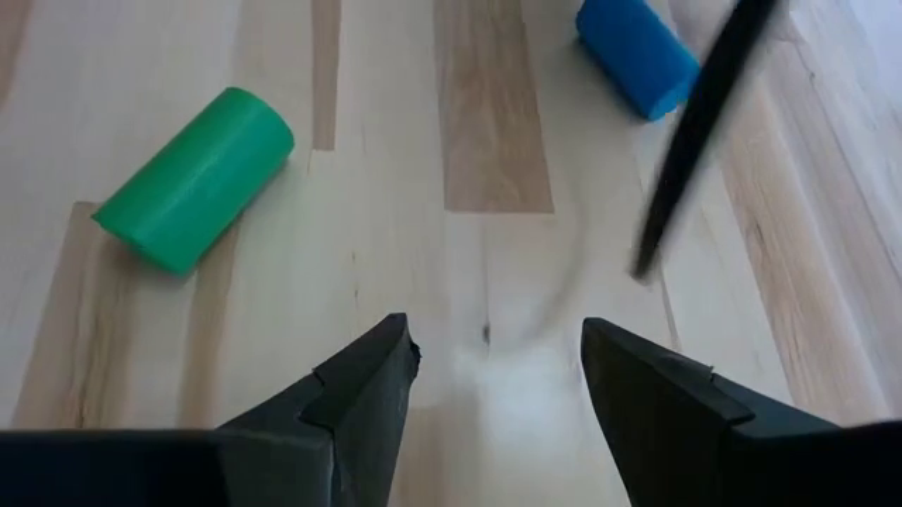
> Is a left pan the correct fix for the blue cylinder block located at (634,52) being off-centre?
no
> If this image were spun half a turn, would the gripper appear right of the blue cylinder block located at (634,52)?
yes
